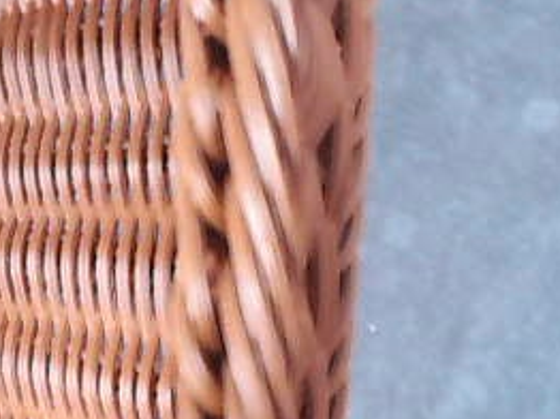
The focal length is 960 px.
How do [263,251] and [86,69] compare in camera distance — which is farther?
[86,69]

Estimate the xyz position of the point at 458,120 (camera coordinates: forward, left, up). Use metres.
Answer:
(0.310, -0.056, 0.027)

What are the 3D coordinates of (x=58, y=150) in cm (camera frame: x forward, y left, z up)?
(22.3, 5.1, 1.3)

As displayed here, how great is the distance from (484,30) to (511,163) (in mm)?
44

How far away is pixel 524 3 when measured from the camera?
1.021 ft

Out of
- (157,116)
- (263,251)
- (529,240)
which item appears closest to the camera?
(263,251)

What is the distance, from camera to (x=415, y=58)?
1.044ft

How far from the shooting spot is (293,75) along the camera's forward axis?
0.375 feet

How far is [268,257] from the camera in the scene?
0.362 feet

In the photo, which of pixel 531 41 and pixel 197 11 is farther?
pixel 531 41

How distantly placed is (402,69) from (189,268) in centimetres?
21.8

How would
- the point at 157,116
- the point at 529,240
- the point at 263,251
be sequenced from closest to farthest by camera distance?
the point at 263,251, the point at 157,116, the point at 529,240

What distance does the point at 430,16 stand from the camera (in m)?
0.320

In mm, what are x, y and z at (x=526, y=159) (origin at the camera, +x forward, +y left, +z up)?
(302, -75, 15)

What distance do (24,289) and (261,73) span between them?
0.419 feet

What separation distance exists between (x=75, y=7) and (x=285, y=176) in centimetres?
13.2

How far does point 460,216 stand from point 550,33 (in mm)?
62

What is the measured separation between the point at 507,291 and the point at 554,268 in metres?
0.015

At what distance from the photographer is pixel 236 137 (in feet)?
0.372

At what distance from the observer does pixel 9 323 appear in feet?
0.734

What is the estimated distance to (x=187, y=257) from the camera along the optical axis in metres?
0.114

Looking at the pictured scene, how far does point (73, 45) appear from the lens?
0.225 metres

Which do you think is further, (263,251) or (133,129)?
(133,129)
